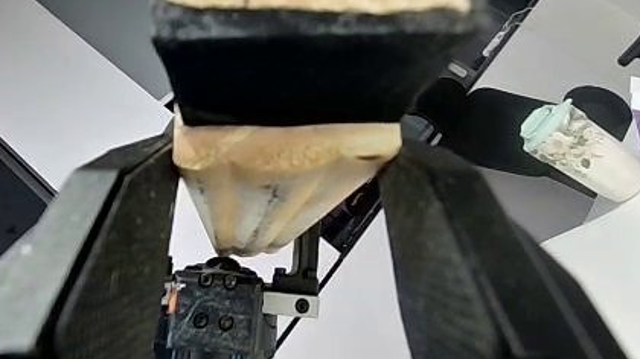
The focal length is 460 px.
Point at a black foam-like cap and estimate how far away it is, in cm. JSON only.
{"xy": [246, 66], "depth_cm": 7.2}
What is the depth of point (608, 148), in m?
0.61
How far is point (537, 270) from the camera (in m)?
0.06
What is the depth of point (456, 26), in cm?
6.7
